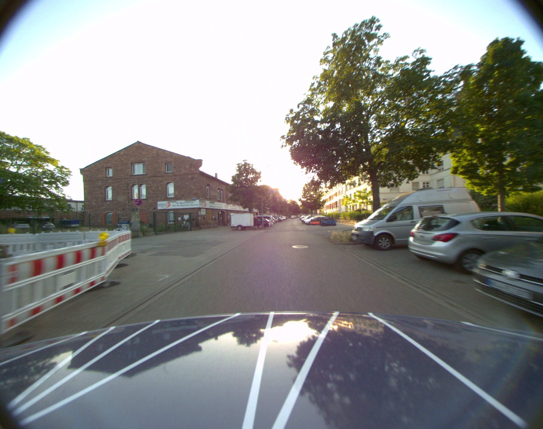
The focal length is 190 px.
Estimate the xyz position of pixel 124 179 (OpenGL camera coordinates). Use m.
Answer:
(-20.61, 5.13, -26.52)

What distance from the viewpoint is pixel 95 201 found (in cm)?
2727

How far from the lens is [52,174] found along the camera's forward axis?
29530 mm

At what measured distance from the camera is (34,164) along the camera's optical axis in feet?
91.7

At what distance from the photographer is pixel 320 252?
29.0 ft

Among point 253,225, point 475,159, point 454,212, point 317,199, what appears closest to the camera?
point 454,212

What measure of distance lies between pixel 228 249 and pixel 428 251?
857 cm

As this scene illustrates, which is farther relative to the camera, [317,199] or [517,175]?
[317,199]

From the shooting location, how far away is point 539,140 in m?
9.30

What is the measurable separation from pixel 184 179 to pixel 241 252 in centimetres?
1983

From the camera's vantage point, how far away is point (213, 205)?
2860cm

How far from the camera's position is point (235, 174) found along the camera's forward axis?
25497 millimetres

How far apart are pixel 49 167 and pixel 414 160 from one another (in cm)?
4900

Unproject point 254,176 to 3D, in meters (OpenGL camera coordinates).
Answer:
(-2.35, 5.18, -24.60)

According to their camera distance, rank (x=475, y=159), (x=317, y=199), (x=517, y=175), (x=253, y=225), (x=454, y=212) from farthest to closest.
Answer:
1. (x=317, y=199)
2. (x=253, y=225)
3. (x=475, y=159)
4. (x=517, y=175)
5. (x=454, y=212)

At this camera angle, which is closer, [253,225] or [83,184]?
[253,225]

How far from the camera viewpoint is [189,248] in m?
11.2

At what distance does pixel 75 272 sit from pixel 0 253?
5986 millimetres

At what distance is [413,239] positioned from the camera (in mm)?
5843

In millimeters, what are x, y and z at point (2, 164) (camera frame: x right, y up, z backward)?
(-36171, 7029, -25541)

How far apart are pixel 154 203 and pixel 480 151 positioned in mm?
31618

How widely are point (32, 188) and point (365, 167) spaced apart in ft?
139
